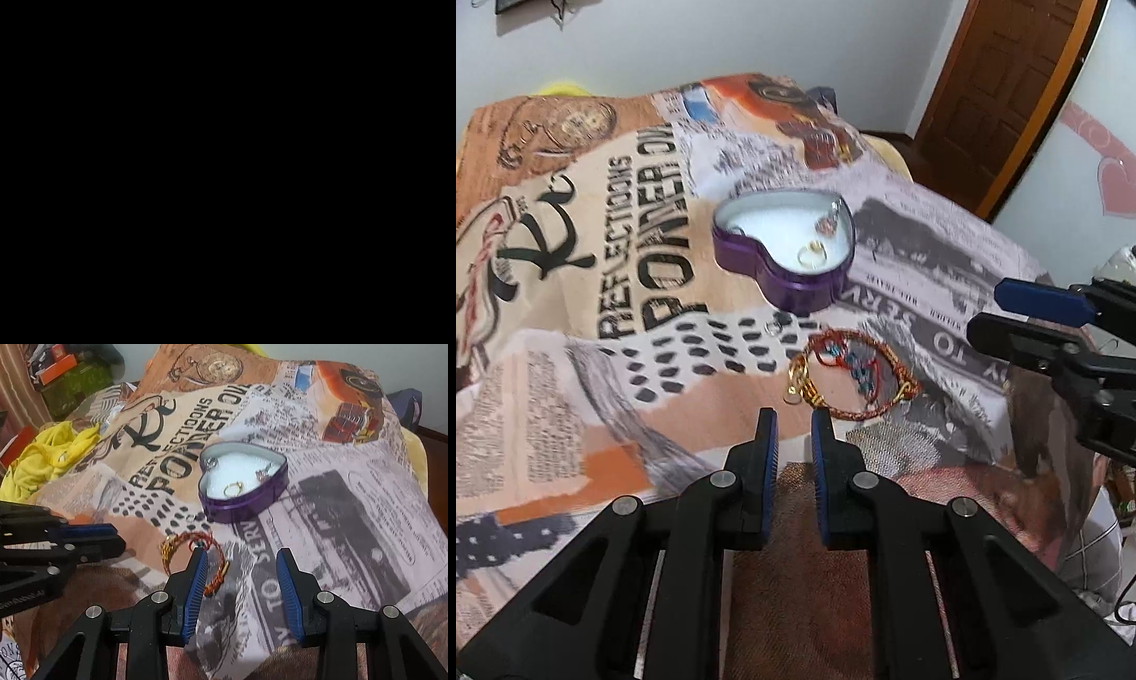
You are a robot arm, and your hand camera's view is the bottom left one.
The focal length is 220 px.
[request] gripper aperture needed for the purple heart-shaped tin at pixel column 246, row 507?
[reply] 9.1 cm
